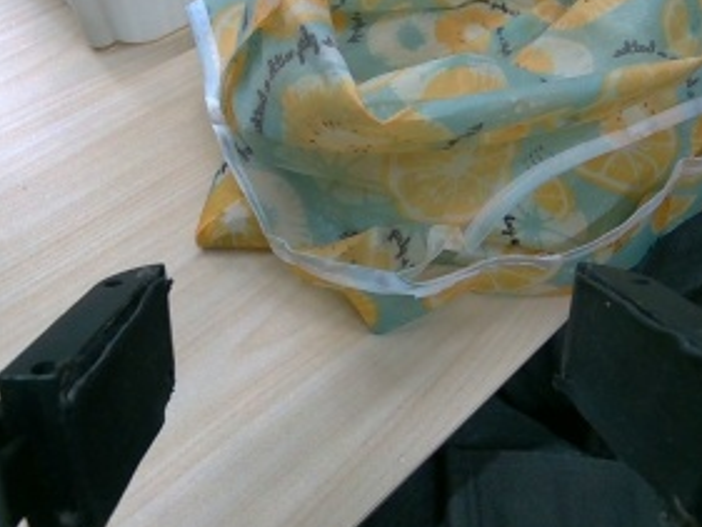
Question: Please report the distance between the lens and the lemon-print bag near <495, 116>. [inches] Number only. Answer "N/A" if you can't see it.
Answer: 5.4

